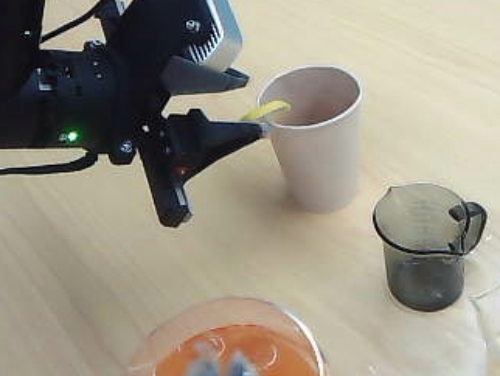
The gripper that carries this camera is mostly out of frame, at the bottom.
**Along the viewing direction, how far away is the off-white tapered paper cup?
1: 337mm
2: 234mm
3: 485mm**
3

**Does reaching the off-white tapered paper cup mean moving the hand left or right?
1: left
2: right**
2

